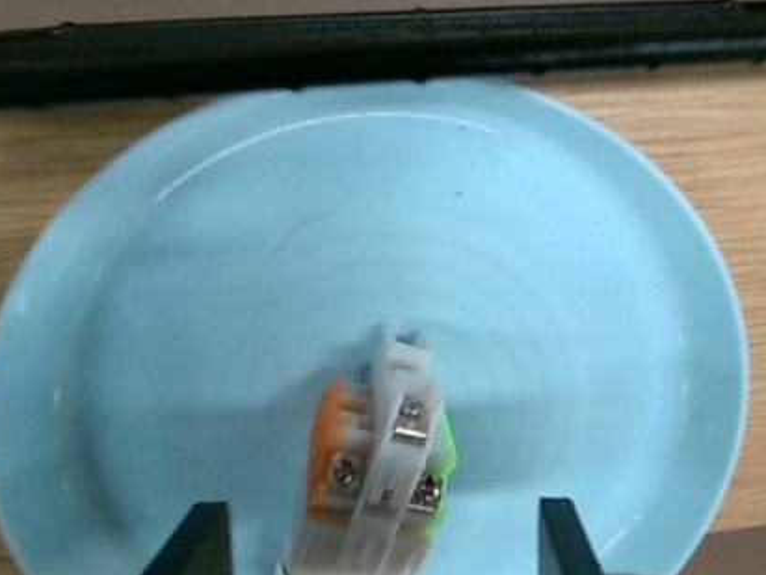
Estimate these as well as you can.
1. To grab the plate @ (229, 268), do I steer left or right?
Easy: left.
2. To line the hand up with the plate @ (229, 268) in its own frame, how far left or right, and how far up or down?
It's 38 mm left and 59 mm up.
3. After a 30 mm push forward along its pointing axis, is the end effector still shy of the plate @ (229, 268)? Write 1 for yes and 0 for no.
0
